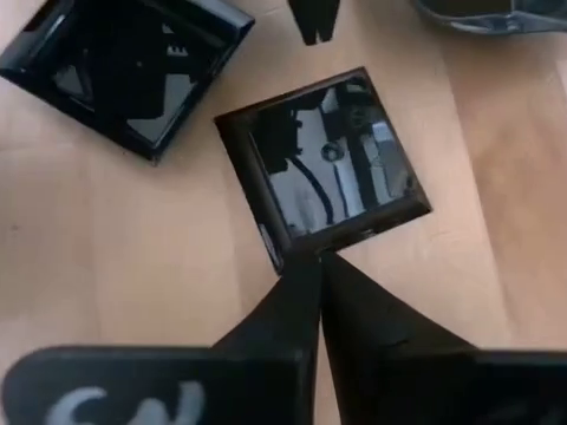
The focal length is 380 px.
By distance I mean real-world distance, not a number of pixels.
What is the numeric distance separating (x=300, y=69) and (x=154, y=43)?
0.055 m

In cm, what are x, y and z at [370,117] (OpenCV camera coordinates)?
(3.3, -3.7, 14.8)

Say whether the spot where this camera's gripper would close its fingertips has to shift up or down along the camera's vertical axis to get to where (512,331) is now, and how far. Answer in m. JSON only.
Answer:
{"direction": "down", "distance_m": 0.025}

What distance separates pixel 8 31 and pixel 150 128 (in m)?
0.070

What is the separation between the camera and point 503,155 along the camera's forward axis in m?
0.151

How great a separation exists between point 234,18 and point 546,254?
0.146 m

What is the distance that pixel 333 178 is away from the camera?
14.3cm

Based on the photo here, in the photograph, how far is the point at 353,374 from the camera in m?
0.076

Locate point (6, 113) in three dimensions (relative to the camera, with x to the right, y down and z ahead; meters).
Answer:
(-0.100, -0.036, 0.137)

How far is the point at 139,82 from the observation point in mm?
134

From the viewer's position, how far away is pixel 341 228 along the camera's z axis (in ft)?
0.459

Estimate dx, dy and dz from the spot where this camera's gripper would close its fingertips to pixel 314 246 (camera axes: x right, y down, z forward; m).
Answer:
(0.001, -0.006, 0.029)

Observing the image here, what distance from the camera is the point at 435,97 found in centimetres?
15.3

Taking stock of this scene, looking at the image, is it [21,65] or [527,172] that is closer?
[21,65]

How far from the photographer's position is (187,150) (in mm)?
141

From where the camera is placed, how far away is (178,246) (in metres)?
0.135

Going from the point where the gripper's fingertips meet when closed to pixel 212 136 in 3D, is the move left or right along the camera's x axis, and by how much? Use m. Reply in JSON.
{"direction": "left", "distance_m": 0.036}

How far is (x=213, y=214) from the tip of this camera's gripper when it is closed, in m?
0.048

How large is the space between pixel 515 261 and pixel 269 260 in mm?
92

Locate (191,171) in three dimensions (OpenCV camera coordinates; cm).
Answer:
(-3.3, -1.5, 13.9)

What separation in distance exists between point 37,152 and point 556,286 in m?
0.197

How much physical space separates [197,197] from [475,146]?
10.9cm

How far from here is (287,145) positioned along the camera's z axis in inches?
5.65
